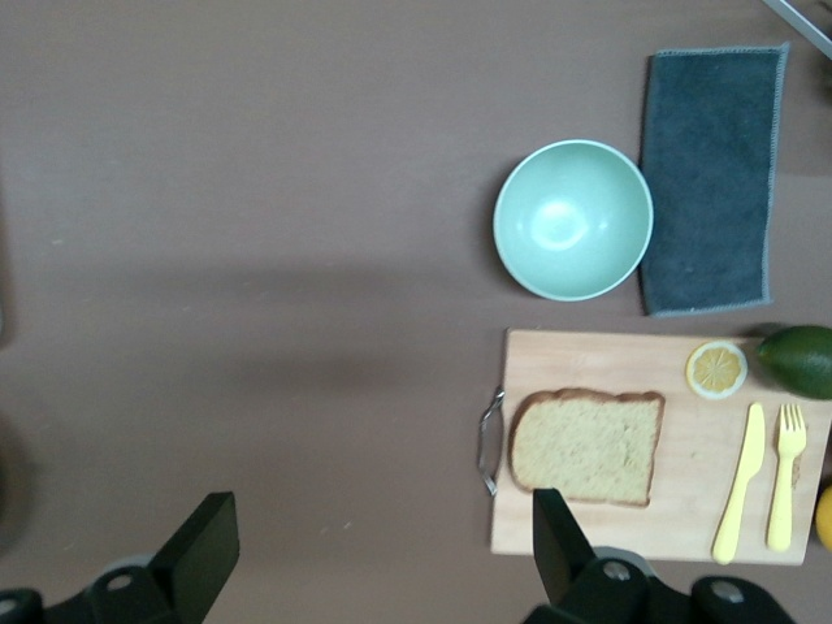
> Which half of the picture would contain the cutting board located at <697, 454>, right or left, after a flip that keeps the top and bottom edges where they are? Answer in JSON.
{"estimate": "left"}
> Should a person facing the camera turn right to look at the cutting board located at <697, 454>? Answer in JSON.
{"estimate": "no"}
